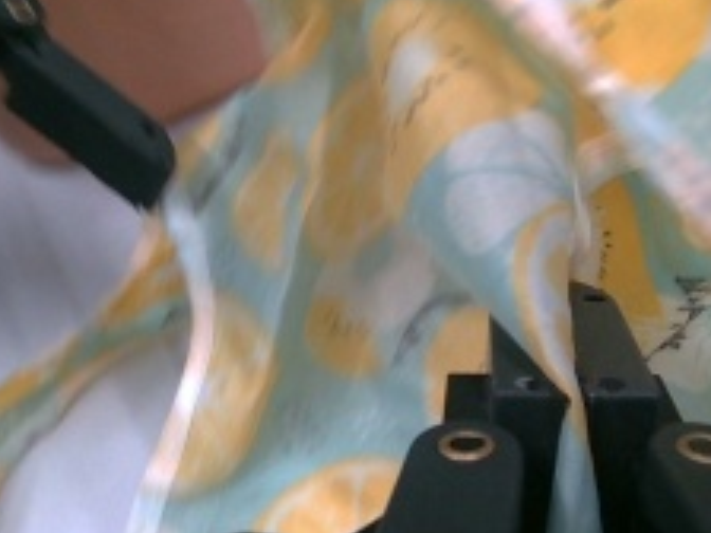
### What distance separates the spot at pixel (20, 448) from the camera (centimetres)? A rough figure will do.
~22 centimetres

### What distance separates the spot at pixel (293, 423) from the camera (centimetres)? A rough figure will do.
~19 centimetres

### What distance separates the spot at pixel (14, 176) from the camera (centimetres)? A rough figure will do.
~29 centimetres

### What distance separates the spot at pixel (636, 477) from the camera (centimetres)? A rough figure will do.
~7 centimetres

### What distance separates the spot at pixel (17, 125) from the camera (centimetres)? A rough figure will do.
~27 centimetres

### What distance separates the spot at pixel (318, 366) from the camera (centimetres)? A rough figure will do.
~19 centimetres

